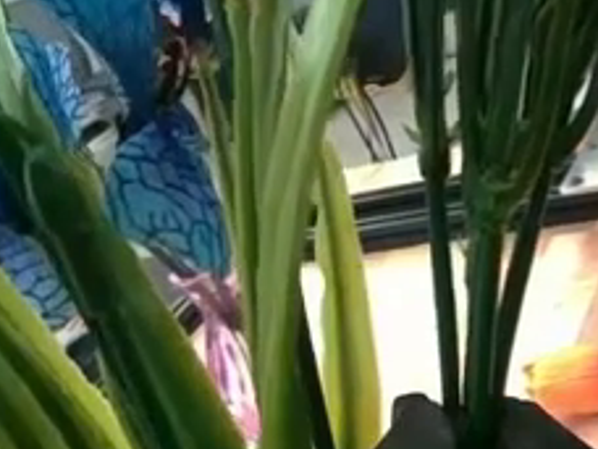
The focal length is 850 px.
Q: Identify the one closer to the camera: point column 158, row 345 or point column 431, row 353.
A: point column 158, row 345
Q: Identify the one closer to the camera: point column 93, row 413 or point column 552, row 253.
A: point column 93, row 413
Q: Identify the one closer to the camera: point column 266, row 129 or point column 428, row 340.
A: point column 266, row 129
